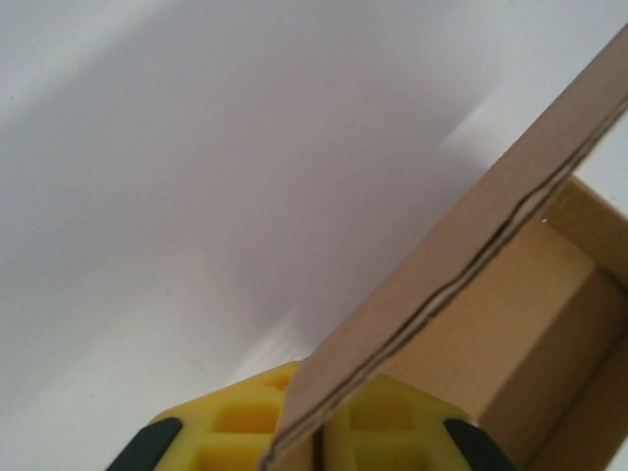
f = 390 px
What depth does the camera see point (222, 385) at? [m]
=> approximately 0.188 m
What is the depth value of point (149, 23)? [m]
=> approximately 0.195 m
How far off is point (567, 410) from whoever took this picture? [m]
=> approximately 0.210 m
What distance separates point (104, 413) from the camera? [m]
=> approximately 0.177 m
Tell me the distance from the camera to point (319, 207). [m]
=> approximately 0.205 m
How far into the scene is point (21, 20), counting from the camera? [m]
=> approximately 0.183 m
Let me know the depth of point (353, 280). [m]
=> approximately 0.206 m
